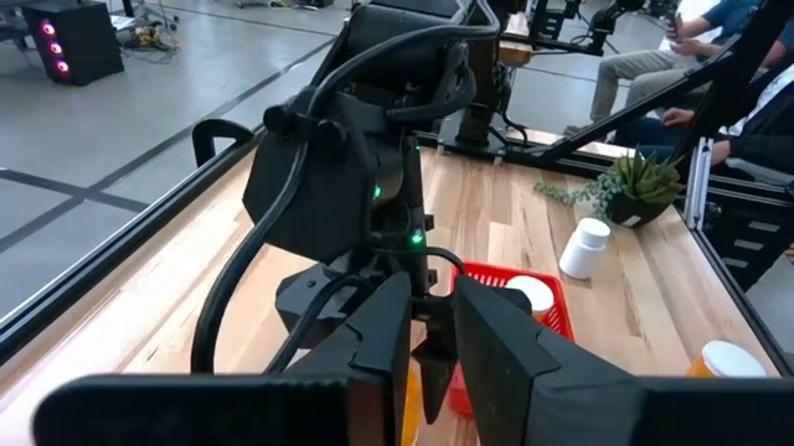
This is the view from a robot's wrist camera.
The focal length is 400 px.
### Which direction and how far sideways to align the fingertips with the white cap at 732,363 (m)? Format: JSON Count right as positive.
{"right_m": 0.278}

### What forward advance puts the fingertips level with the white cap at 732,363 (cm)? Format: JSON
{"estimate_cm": 18.8}

